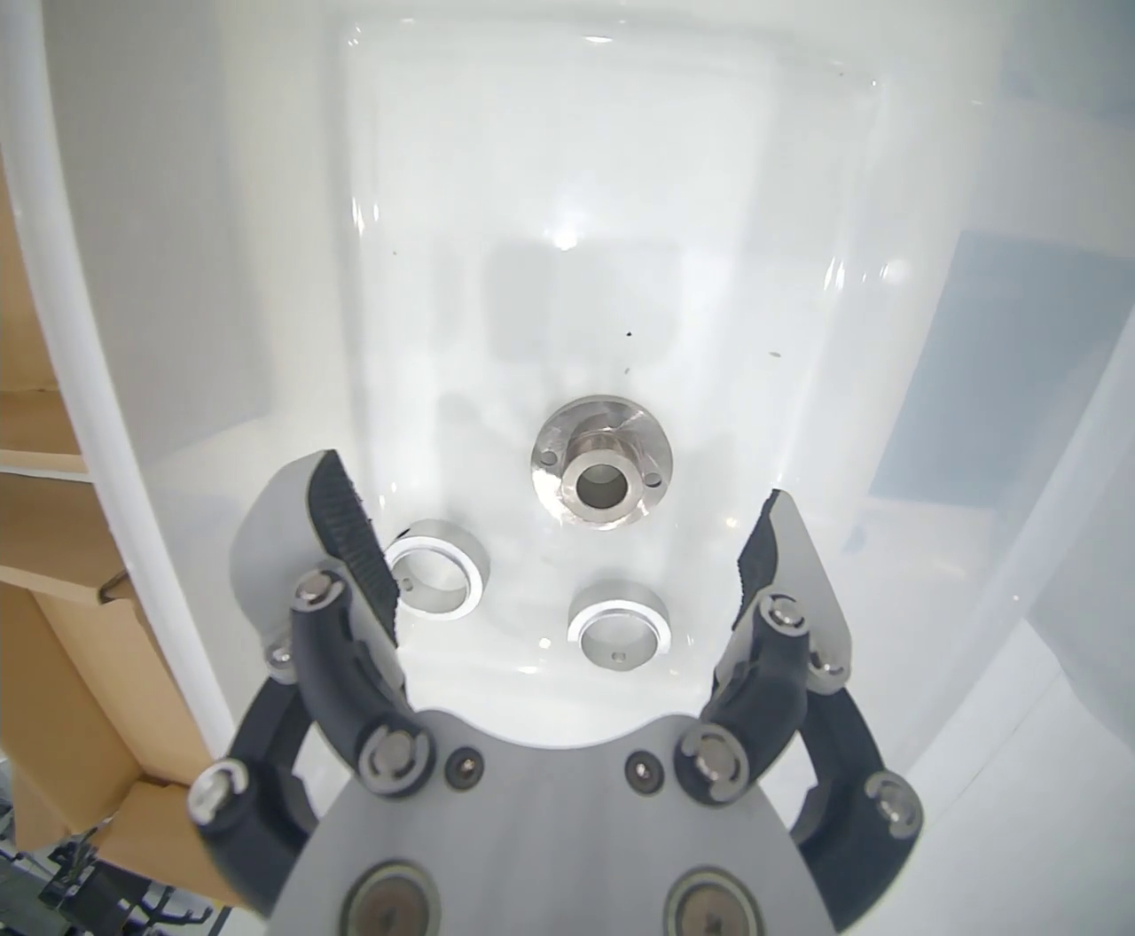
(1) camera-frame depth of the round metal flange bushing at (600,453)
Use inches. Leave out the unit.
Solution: 5.8
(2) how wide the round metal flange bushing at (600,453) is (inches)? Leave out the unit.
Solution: 2.2
